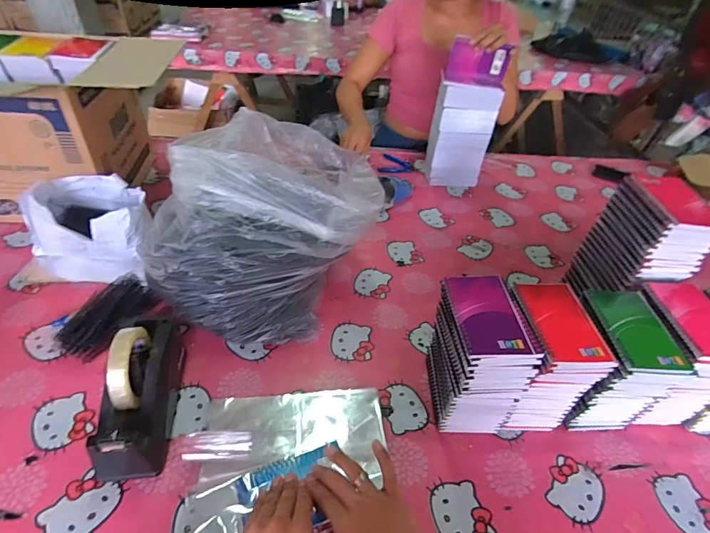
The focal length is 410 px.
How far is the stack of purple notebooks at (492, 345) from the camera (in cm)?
58.1
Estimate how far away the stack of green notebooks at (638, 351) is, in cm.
59.6
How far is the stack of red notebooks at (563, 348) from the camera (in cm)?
59.5
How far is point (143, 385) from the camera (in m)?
0.514
